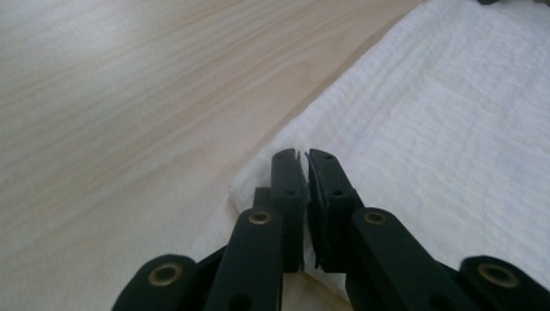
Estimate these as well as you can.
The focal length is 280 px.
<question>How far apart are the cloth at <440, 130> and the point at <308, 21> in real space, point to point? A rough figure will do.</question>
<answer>Around 10 centimeters, point to point.</answer>
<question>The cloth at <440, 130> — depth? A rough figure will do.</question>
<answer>14 centimeters or so.</answer>
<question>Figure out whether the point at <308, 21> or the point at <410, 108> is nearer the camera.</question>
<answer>Looks like the point at <410, 108>.</answer>
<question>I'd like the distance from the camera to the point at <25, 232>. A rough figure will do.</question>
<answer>9 centimeters, roughly.</answer>
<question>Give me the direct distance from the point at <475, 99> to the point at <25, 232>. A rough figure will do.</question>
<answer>~22 centimeters</answer>
